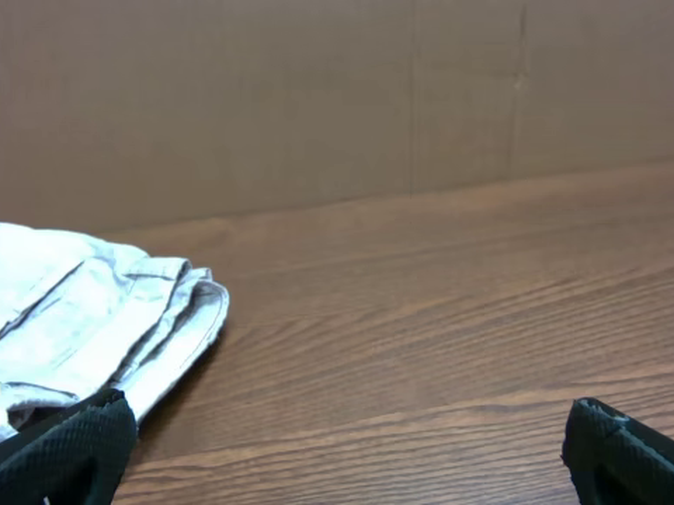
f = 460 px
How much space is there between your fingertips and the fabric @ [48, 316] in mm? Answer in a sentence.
The straight-line distance between the gripper tips and the fabric @ [48, 316] is 365 millimetres.

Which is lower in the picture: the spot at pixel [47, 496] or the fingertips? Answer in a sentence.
The spot at pixel [47, 496] is lower in the picture.

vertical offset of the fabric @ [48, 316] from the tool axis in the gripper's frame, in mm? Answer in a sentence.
The up/down offset of the fabric @ [48, 316] from the tool axis, in the end effector's frame, is 134 millimetres down.

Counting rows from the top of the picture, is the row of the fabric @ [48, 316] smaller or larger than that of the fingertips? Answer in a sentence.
The row number is smaller for the fabric @ [48, 316].

